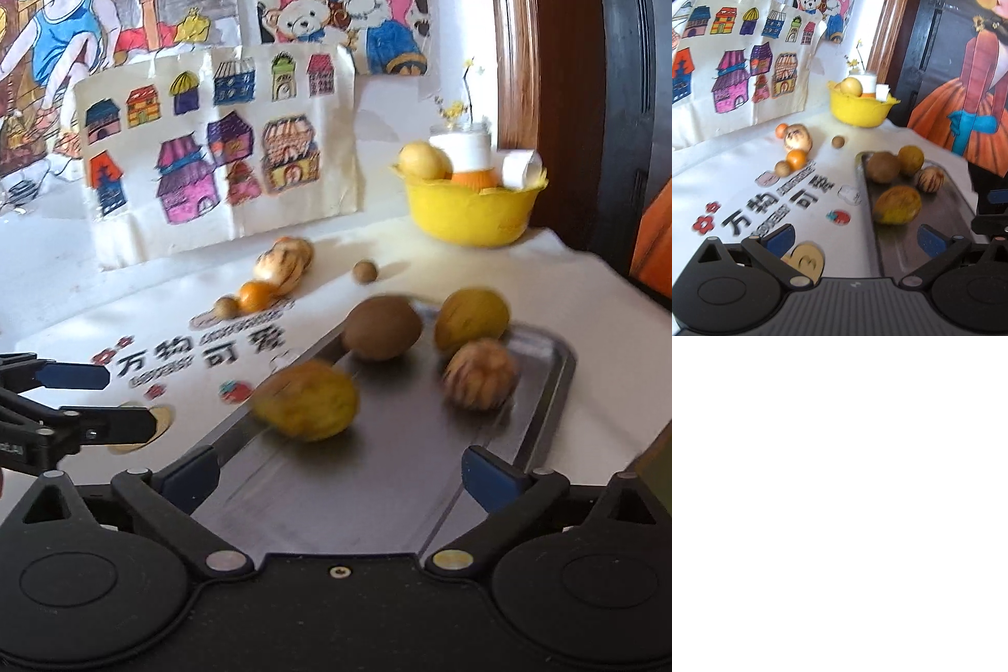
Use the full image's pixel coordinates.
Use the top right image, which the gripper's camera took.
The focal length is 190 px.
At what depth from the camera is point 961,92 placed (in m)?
0.662

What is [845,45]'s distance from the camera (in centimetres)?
52.5

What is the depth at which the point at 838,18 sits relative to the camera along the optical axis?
1.406 ft

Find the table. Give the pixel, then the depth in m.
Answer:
(732, 167), 0.287 m

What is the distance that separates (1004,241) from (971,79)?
839 millimetres

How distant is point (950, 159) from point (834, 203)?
419mm

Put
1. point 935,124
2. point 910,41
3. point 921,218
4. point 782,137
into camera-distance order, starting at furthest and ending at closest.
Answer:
1. point 935,124
2. point 910,41
3. point 782,137
4. point 921,218

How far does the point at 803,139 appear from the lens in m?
0.326

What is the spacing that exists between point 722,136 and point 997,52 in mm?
1006

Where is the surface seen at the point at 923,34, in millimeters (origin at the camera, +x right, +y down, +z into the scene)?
(338, -577, 612)

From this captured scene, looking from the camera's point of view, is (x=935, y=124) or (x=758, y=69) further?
(x=935, y=124)

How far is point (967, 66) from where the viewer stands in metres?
0.597

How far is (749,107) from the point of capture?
1.086 feet

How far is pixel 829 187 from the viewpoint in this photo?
0.296 m

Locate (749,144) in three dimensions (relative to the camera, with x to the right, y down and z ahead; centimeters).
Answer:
(-18.2, -4.9, 35.6)

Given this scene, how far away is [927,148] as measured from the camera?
0.522 metres

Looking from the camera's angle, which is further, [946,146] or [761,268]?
[946,146]

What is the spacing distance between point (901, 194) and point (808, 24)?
0.417 m
